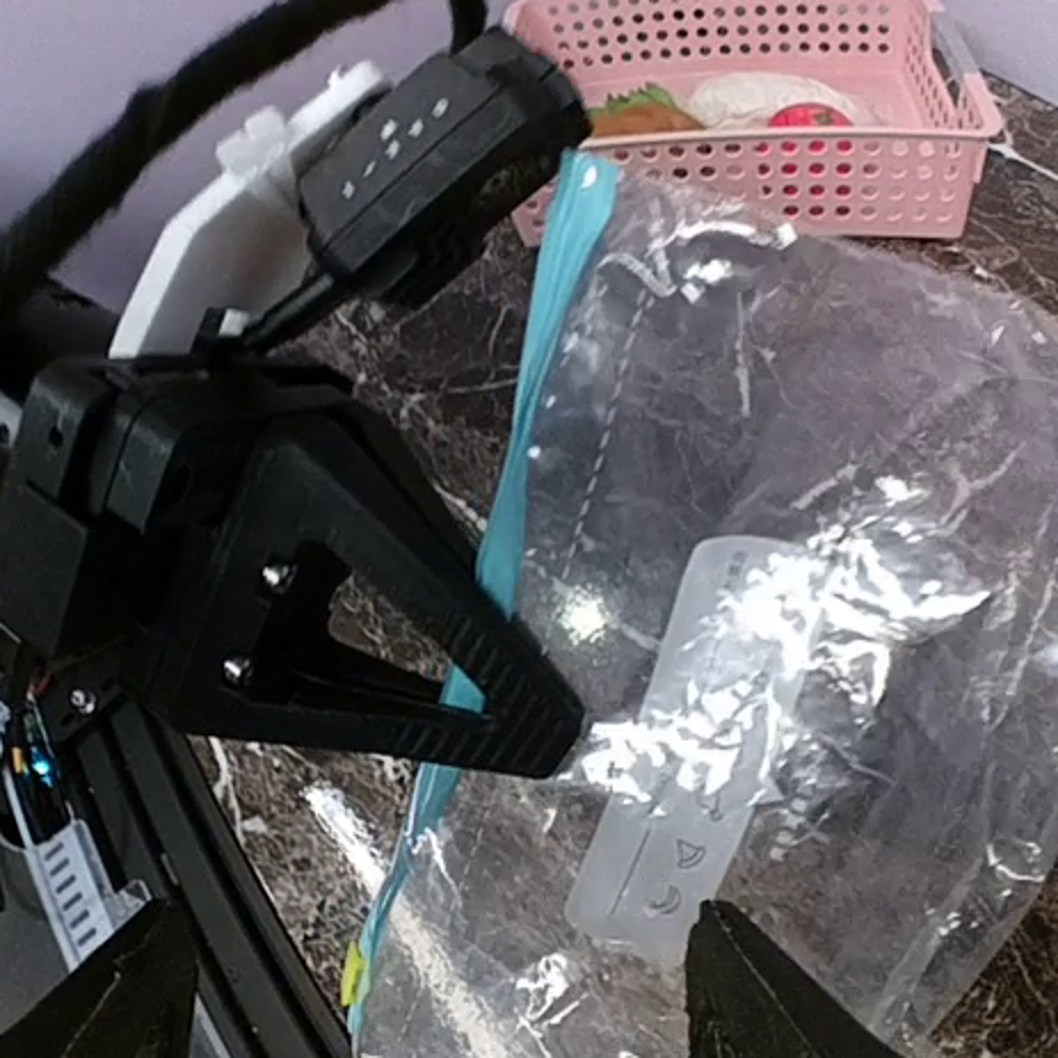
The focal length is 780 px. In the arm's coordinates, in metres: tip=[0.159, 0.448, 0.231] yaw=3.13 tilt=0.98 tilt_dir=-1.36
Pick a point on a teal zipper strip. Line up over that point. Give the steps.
Teal zipper strip: pixel (583, 204)
Going straight down, the gripper lands at: (620, 937)
Offset right in the picture: about 0.033 m (measured parallel to the ground, though from here the point appears left of the landing spot)
Offset up in the picture: about 0.107 m
Picture right, in the arm's axes = (cos(yaw), sin(yaw)) = (cos(3.13), sin(3.13)) = (-1.000, 0.012)
Picture up, in the arm's axes = (-sin(yaw), cos(yaw)) = (-0.012, -1.000)
Move = offset right * picture right + offset up * picture up = 0.033 * (-1.000, 0.012) + 0.107 * (-0.012, -1.000) = (-0.034, -0.107) m
Goal = tip + move = (0.159, 0.448) + (-0.034, -0.107) = (0.125, 0.341) m
Distance to move = sqrt((-0.034)^2 + (-0.107)^2) = 0.112 m
Lined up already (within 0.02 m)? 0.112 >= 0.02, so no
